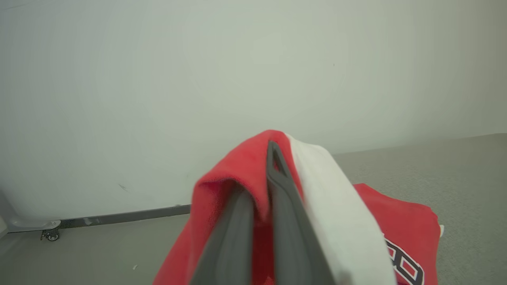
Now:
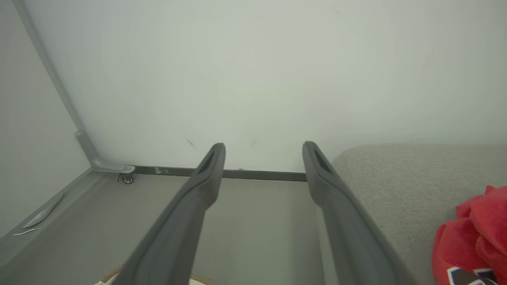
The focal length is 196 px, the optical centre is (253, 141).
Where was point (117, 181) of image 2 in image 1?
[40, 239]
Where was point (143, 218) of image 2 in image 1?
[70, 275]
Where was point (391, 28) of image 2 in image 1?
[277, 76]
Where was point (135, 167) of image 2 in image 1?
[61, 221]
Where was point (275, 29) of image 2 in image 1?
[190, 80]
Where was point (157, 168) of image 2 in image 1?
[86, 219]
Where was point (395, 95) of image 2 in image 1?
[293, 123]
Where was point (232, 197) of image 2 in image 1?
[171, 234]
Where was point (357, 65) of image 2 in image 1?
[259, 104]
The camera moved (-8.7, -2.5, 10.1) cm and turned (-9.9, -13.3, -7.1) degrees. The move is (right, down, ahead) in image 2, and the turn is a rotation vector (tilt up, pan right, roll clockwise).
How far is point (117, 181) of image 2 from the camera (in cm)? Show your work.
In image 1: (40, 239)
Lens distortion: too large to triangulate
Depth by eye ≈ 88.0 cm
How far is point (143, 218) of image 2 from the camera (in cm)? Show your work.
In image 1: (70, 275)
Lens distortion: too large to triangulate
Depth by eye ≈ 70.6 cm
